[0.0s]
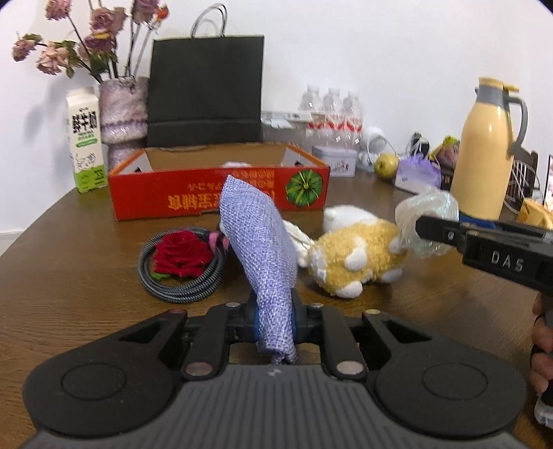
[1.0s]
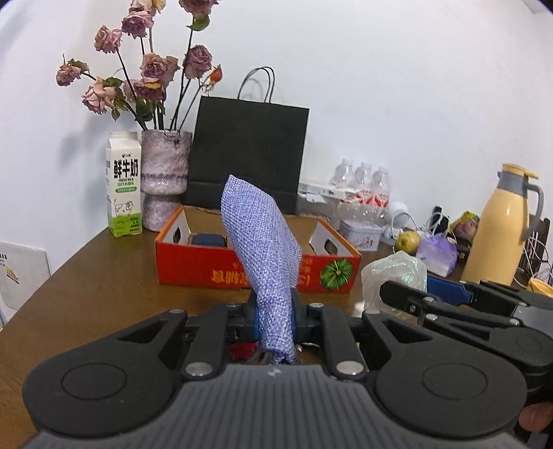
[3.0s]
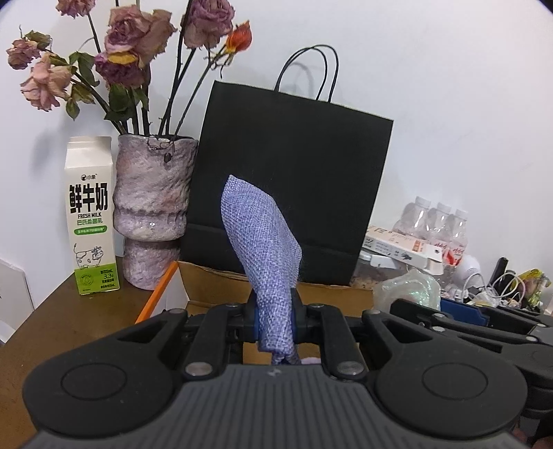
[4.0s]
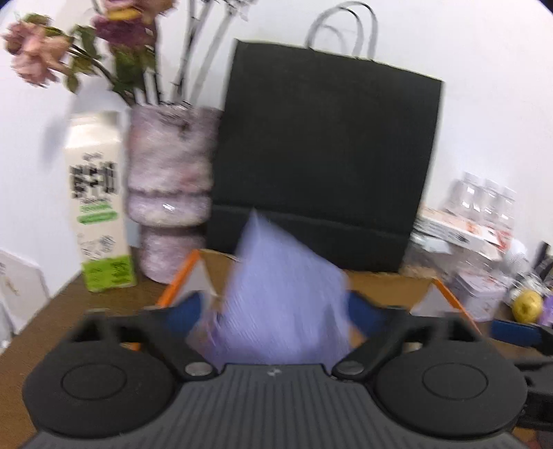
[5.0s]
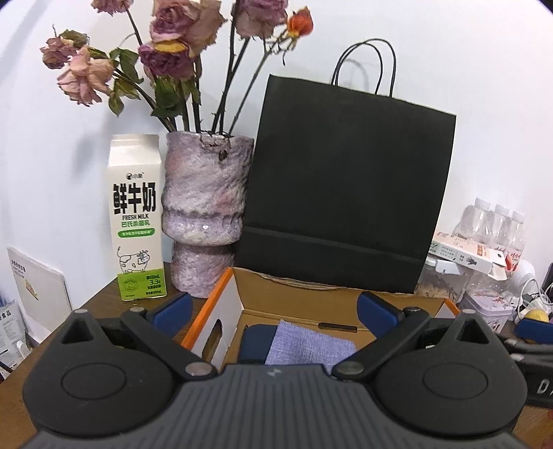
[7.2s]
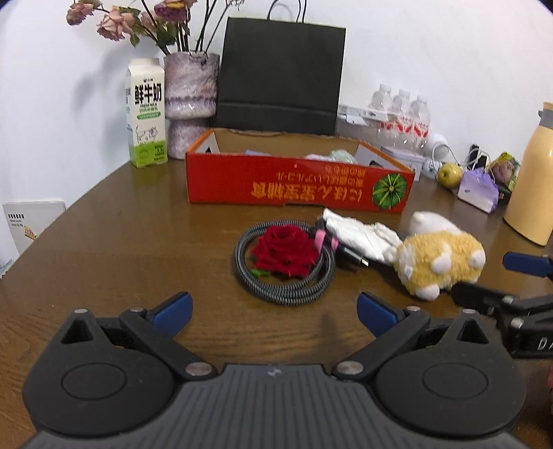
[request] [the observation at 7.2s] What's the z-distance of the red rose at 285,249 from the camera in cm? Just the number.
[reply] 21.1
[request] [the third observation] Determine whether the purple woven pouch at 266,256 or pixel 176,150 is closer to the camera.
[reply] purple woven pouch at 266,256
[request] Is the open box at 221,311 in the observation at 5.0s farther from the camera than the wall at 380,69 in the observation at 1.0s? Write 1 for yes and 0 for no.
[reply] 0
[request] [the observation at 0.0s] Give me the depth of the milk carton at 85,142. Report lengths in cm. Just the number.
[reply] 41.6
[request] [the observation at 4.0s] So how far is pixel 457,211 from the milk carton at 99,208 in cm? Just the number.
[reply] 54.8
